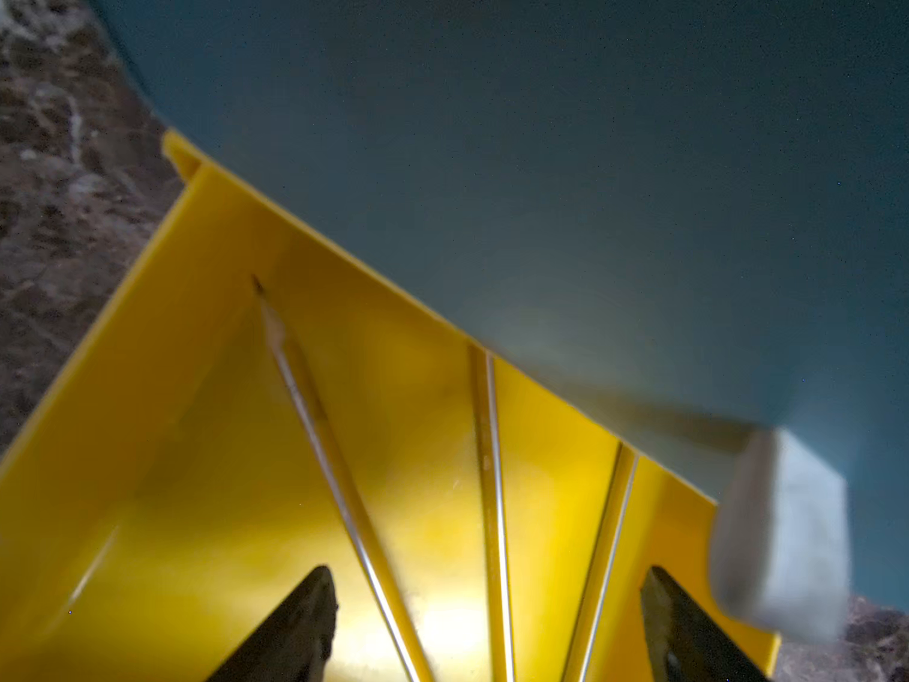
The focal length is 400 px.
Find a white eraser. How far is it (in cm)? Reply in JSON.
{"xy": [779, 544], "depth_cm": 4.7}
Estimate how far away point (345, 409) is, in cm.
13.5
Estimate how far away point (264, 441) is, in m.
0.125
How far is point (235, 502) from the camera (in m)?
0.122
